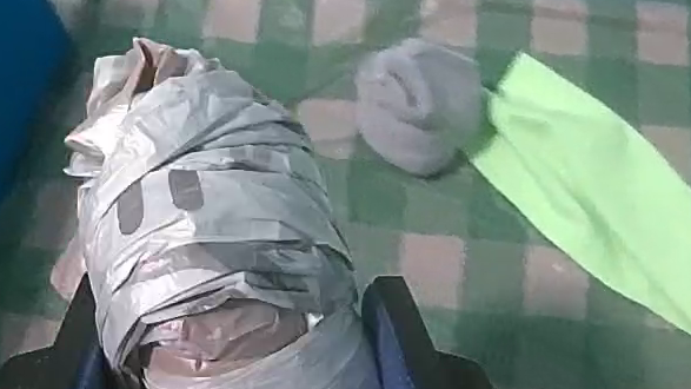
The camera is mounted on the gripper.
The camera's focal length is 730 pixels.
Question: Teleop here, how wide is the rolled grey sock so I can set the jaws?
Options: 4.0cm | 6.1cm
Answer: 6.1cm

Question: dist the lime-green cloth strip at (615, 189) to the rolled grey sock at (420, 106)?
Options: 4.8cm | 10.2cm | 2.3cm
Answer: 10.2cm

